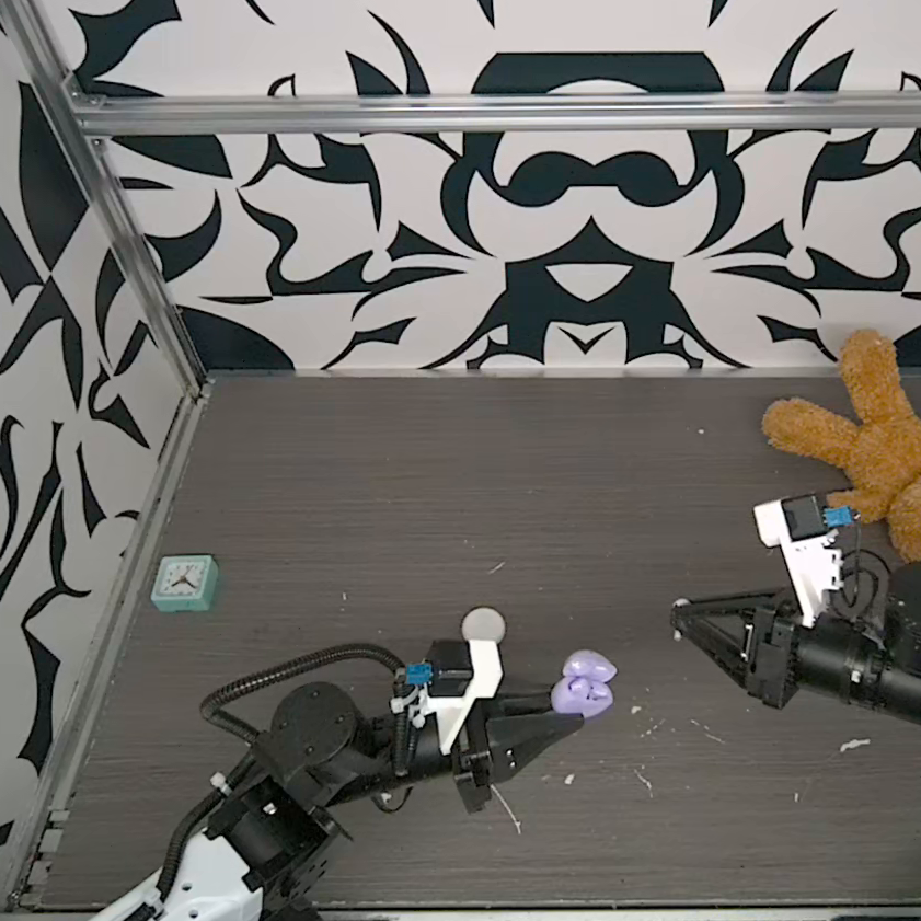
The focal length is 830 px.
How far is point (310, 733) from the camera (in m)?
0.55
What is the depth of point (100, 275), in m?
1.05
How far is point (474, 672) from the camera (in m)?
0.56
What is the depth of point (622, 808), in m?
0.85
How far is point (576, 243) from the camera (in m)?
1.12
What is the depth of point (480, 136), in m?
1.00
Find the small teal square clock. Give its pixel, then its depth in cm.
(188, 582), 99.0 cm
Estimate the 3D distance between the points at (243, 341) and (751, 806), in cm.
94.0
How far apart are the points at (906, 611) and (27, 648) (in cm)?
89.1
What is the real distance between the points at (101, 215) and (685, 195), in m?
0.73
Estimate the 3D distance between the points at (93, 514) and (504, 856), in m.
0.65
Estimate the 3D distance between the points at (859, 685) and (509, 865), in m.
0.43
